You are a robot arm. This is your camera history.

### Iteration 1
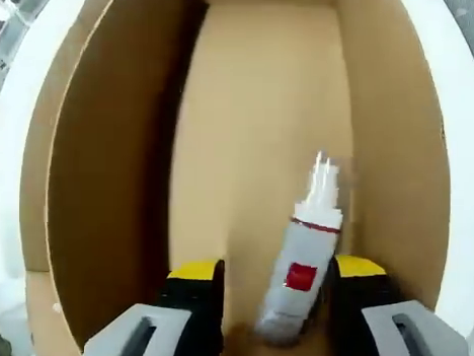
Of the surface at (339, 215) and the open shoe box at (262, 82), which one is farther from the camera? the open shoe box at (262, 82)

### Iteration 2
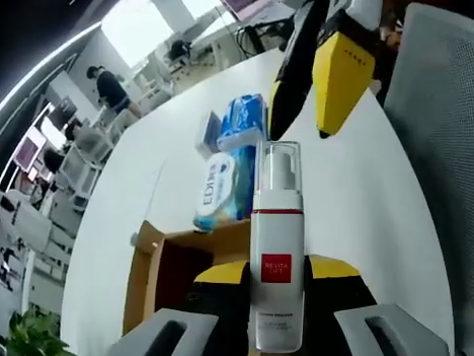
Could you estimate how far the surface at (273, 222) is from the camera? 4.2 in
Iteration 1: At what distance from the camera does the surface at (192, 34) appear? 6.4 in

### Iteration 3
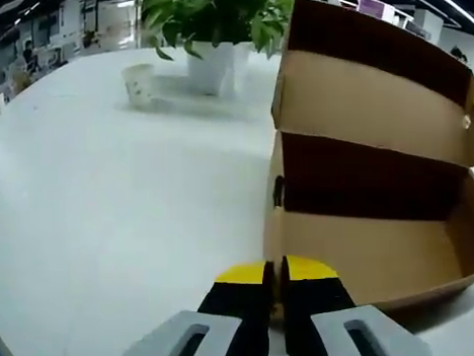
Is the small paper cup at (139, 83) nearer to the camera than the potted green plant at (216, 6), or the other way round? the potted green plant

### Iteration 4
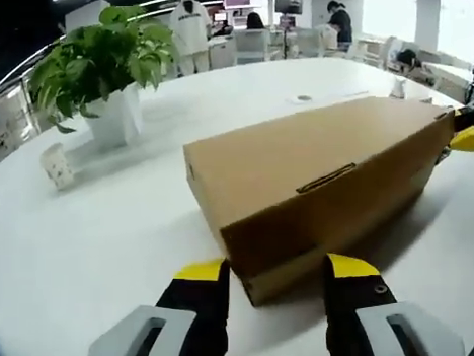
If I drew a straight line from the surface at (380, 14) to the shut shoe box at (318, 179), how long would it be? 233.1 in
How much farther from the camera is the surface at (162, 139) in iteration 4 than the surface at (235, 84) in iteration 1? 11.6 in
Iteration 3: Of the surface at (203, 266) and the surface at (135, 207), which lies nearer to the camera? the surface at (203, 266)
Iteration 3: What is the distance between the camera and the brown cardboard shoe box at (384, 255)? 7.1 in
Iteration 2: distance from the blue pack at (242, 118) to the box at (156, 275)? 12.7 in
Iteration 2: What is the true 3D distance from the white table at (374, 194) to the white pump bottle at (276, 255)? 9.0 in
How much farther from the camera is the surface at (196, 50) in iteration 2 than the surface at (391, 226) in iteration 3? 142.8 in
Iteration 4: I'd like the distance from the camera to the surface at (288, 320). 6.2 in
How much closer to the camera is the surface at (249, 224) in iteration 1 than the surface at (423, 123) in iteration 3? 1.9 in
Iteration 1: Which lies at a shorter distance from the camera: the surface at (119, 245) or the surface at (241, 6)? the surface at (119, 245)
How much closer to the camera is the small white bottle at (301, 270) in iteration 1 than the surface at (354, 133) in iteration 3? 4.0 in
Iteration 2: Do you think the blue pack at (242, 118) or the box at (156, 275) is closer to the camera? the box
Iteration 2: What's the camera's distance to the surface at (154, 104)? 86.4 in
